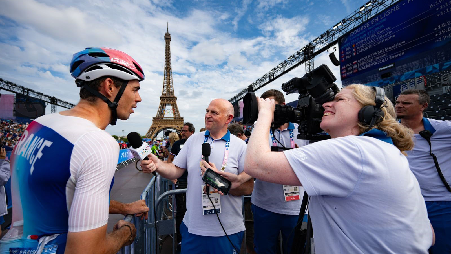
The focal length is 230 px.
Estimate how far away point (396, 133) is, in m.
0.90
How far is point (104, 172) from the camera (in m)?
0.79
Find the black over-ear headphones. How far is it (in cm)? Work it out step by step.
Location: (373, 111)
Edge pixels: (366, 124), (382, 89)
Size in the image = sqrt((382 - 366)^2 + (124 - 89)^2) = 38 px
Actual size ≈ 15.6 cm
Depth = focal length * actual size / size in the image = 230 * 15.6 / 38 = 94.4 cm
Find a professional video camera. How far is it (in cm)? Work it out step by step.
Location: (305, 105)
Edge pixels: (244, 124), (337, 87)
Size in the image = sqrt((337 - 244)^2 + (124 - 87)^2) = 100 px
Actual size ≈ 52.9 cm
Depth = focal length * actual size / size in the image = 230 * 52.9 / 100 = 121.7 cm
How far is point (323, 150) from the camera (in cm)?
80.8
